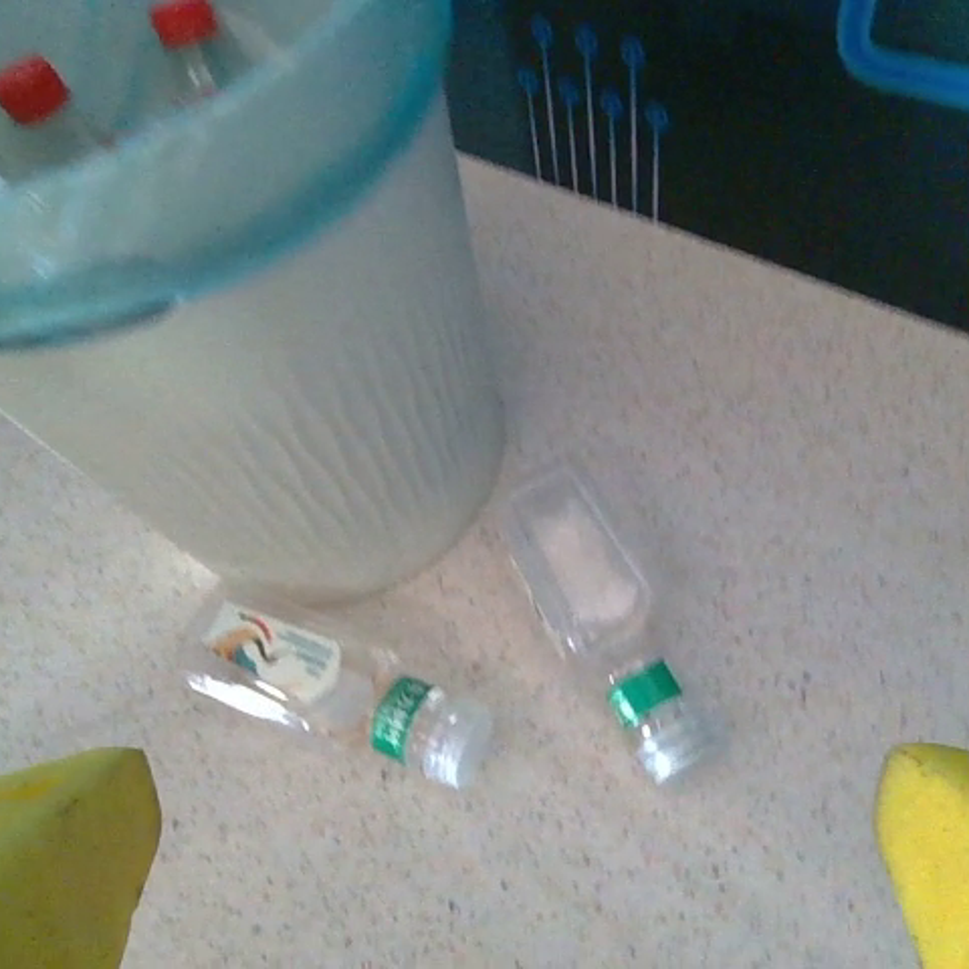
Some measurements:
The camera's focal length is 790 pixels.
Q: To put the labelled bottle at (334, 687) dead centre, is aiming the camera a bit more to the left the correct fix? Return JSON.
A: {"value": "yes"}
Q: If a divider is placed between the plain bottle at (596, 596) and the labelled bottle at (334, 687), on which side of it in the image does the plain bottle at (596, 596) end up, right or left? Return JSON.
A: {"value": "right"}
